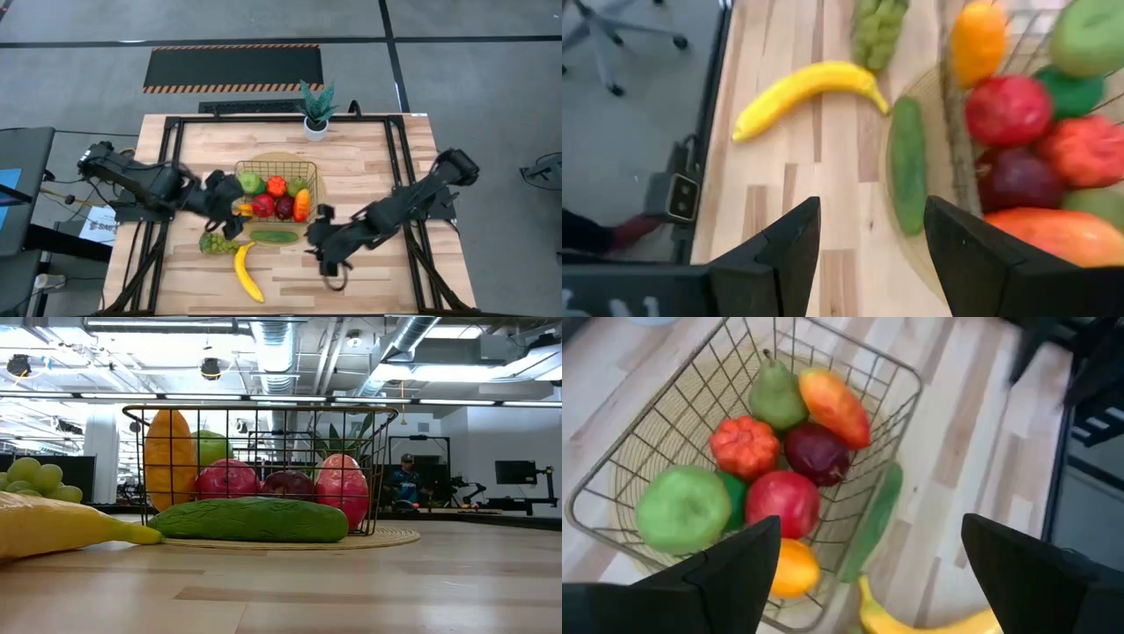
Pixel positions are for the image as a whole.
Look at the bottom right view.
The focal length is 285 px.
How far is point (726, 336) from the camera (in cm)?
43.5
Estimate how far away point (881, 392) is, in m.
0.448
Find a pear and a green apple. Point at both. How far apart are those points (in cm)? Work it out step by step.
Pear: at (775, 398), depth ~ 33.9 cm
Green apple: at (682, 508), depth ~ 23.5 cm
Difference in the image plane ~ 13.0 cm
Depth difference = 33.9 - 23.5 = 10.4 cm
Total distance = sqrt(difference in the image plane**2 + depth difference**2) = sqrt(13.0**2 + 10.4**2) = 16.6 cm
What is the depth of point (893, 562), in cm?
36.8
